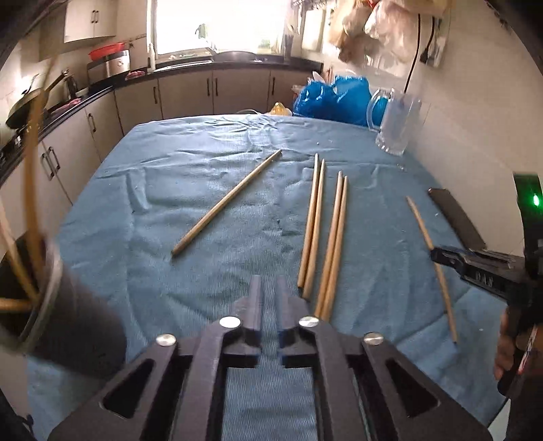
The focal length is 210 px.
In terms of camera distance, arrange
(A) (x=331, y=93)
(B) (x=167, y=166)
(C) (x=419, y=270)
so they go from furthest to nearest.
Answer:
(A) (x=331, y=93)
(B) (x=167, y=166)
(C) (x=419, y=270)

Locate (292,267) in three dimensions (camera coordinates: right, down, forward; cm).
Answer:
(2.1, 3.7, 18.9)

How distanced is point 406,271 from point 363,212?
95 mm

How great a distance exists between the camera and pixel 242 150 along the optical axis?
32.1 centimetres

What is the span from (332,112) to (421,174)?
1.336ft

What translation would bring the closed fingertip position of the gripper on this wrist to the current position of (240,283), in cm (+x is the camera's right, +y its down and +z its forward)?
(-2.5, 1.4, 4.2)

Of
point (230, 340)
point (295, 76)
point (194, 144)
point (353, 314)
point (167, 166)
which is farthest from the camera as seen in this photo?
point (295, 76)

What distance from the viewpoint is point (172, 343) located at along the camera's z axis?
5.9cm

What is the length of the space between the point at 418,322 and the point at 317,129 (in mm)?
415

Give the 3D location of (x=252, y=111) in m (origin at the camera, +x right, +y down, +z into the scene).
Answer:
(-0.115, -0.770, 1.241)

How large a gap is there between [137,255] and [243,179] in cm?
15.7

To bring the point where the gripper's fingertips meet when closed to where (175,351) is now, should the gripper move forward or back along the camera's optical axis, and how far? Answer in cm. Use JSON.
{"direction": "back", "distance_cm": 7.3}

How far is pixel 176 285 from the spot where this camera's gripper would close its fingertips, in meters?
0.09

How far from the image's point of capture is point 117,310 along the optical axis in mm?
136

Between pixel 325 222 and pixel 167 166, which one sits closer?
pixel 325 222

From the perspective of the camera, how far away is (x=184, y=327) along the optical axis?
0.459ft

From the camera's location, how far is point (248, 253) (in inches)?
7.63

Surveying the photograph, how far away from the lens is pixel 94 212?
0.20m

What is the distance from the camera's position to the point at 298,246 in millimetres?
205

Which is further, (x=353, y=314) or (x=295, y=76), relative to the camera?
(x=295, y=76)

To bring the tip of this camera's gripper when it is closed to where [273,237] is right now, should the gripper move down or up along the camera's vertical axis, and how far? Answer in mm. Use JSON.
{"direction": "up", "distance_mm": 24}

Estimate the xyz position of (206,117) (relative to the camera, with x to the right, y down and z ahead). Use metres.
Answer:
(-0.147, -0.254, 0.420)

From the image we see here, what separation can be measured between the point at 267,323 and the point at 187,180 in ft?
0.67

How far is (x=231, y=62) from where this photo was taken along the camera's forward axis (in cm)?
96.8

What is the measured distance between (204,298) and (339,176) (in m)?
0.25

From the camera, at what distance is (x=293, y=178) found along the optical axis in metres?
0.28

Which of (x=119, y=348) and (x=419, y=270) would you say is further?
(x=419, y=270)
